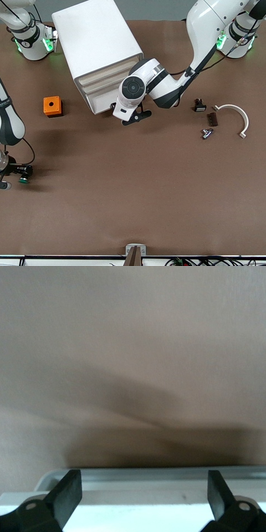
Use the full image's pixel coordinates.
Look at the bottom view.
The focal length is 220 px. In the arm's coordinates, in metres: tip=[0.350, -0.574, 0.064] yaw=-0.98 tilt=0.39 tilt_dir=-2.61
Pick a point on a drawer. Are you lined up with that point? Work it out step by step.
Drawer: pixel (168, 475)
Where the gripper would land: (149, 427)
Error right in the picture ~ 0.019 m
Error up in the picture ~ -0.058 m
Picture right, in the arm's axes = (cos(yaw), sin(yaw)) = (cos(-0.98), sin(-0.98)) = (0.557, -0.830)
Picture up, in the arm's axes = (-sin(yaw), cos(yaw)) = (0.830, 0.557)
Move = error right * picture right + error up * picture up = 0.019 * (0.557, -0.830) + (-0.058) * (0.830, 0.557) = (-0.038, -0.048) m
Goal = tip + move = (0.350, -0.574) + (-0.038, -0.048) = (0.312, -0.622) m
Distance to move = sqrt((-0.038)**2 + (-0.048)**2) = 0.061 m
Lined up (within 0.02 m)? 0.061 >= 0.02, so no
